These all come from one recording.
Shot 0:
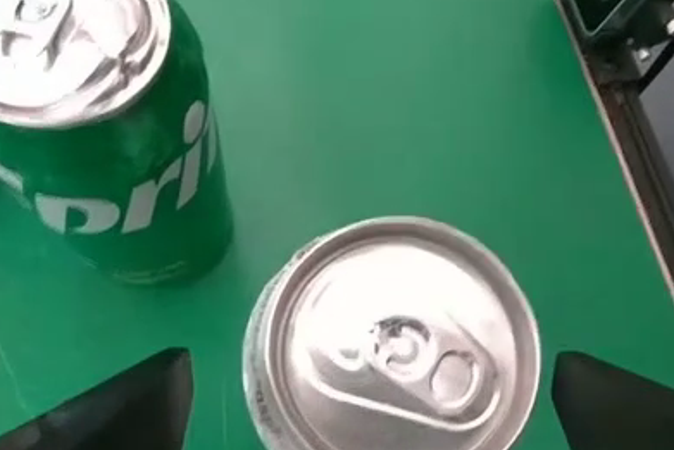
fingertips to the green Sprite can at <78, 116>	0.082 metres
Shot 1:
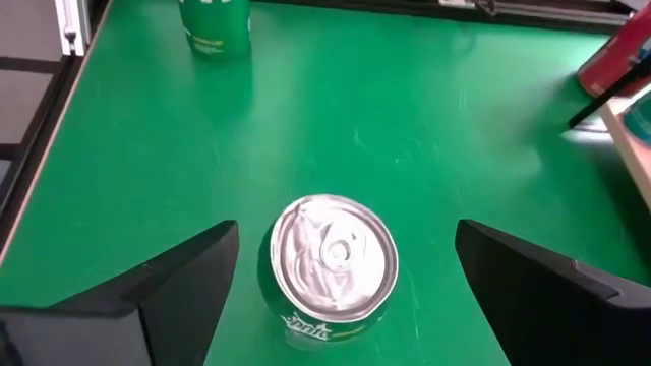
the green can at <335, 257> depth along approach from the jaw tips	0.019 metres
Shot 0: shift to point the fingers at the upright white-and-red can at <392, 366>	Right 0.003 metres, up 0.003 metres
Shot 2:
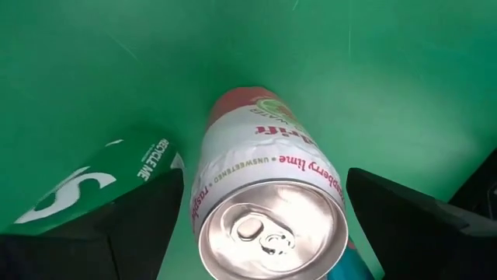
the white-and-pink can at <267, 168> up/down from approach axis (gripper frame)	Up 0.015 metres
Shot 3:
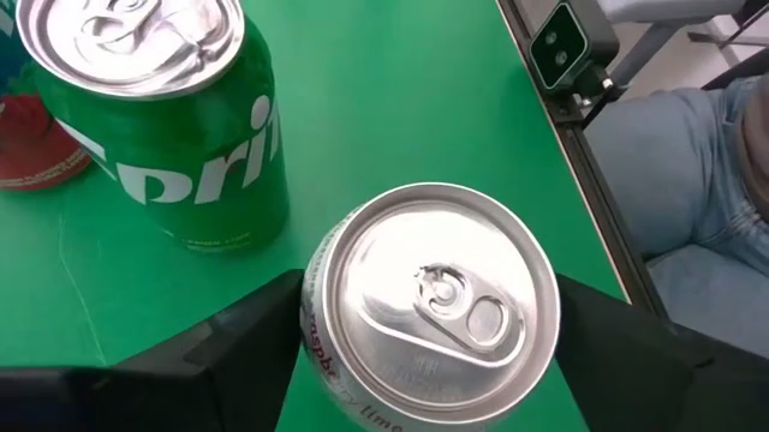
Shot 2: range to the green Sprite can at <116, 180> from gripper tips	0.078 metres
